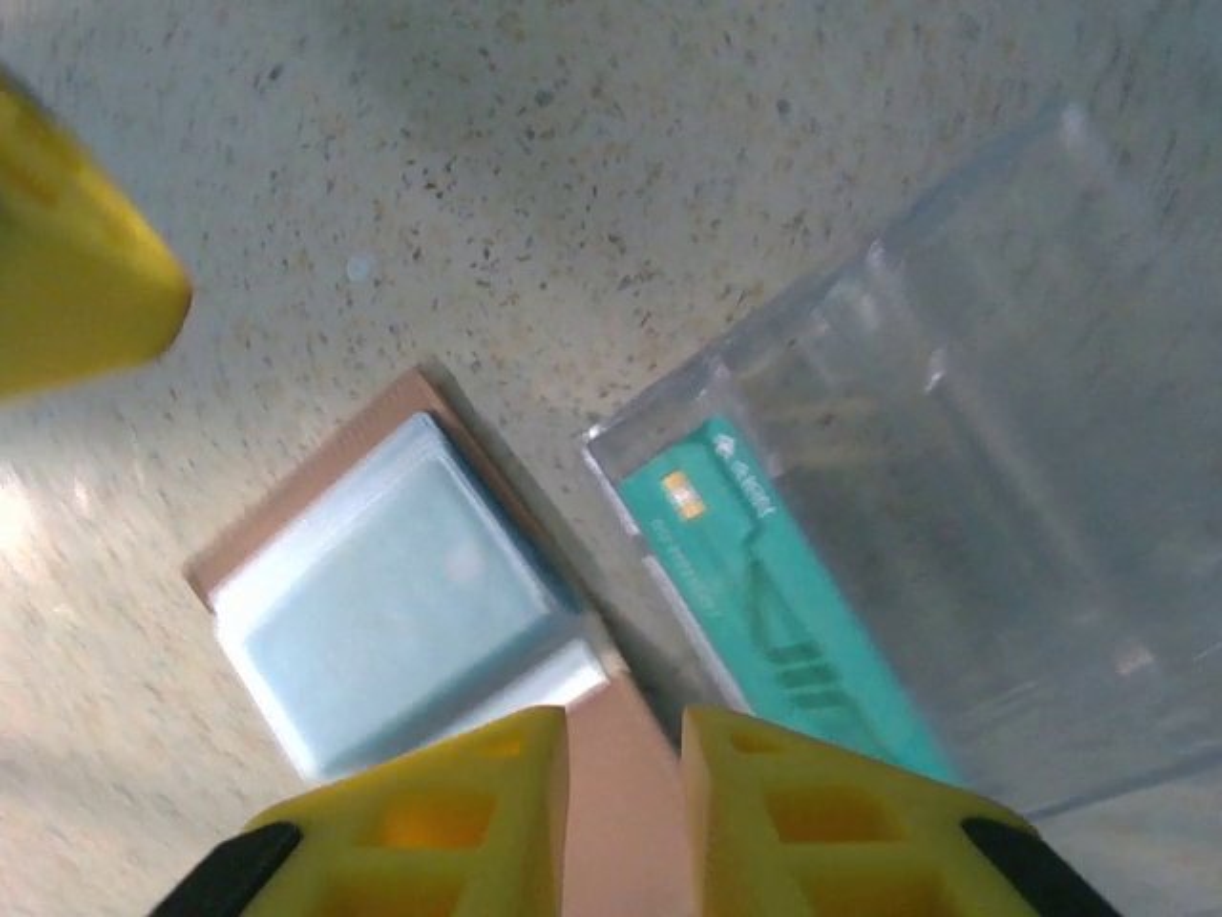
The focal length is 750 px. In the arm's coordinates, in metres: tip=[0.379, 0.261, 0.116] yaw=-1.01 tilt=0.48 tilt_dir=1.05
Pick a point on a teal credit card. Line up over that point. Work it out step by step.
Teal credit card: at (770, 610)
Going straight down, the gripper lands at: (707, 604)
Offset right in the image ≈ 0.014 m
Offset up in the image ≈ 0.000 m
Image right, in the arm's axes = (cos(yaw), sin(yaw)) = (cos(-1.01), sin(-1.01)) = (0.532, -0.847)
Image up, in the arm's axes = (-sin(yaw), cos(yaw)) = (0.847, 0.532)
Move = offset right × image right + offset up × image up = 0.014 × (0.532, -0.847) + 0.000 × (0.847, 0.532) = (0.007, -0.012) m
Goal = tip + move = (0.379, 0.261) + (0.007, -0.012) = (0.386, 0.249) m
Length of the move = √(0.007² + (-0.012)²) = 0.014 m
Lined up before moving (within 0.02 m)? 0.014 < 0.02, so yes
